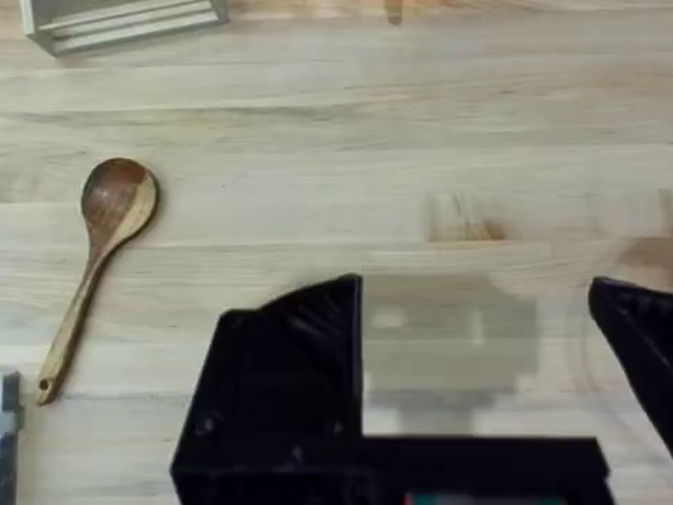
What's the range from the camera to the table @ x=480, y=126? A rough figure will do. 49 cm
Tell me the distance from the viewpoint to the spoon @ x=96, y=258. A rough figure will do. 49 cm
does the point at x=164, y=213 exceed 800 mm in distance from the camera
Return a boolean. false
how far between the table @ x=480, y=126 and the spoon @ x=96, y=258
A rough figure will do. 39 cm
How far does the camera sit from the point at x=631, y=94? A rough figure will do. 48 cm
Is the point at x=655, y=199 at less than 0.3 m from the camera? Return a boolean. false
